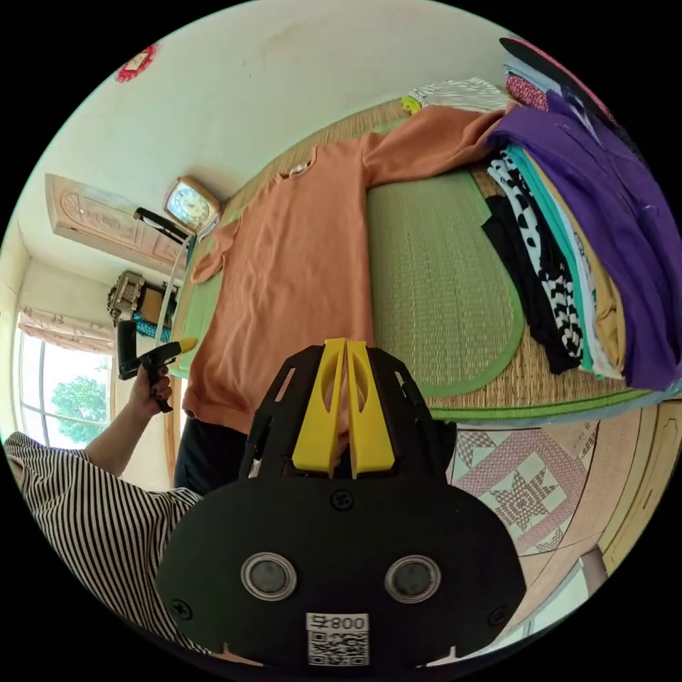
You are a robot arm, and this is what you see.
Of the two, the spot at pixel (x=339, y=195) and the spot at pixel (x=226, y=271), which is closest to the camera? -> the spot at pixel (x=339, y=195)
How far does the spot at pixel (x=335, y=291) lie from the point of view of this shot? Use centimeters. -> 33.0 cm
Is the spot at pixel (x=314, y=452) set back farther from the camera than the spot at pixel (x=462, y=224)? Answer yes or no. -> no
